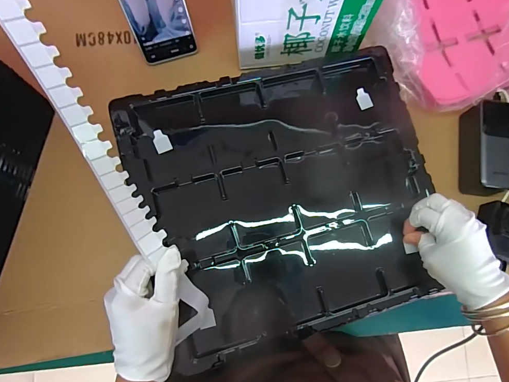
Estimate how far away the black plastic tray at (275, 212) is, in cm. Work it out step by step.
Edges: (154, 227), (422, 155)
True size ≈ 35.8 cm
Size in the image = √((422 − 154)² + (227 − 155)²) = 278 px
Focal length ≈ 300 px
Distance = focal length × true size ÷ size in the image = 300 × 35.8 ÷ 278 = 38.6 cm
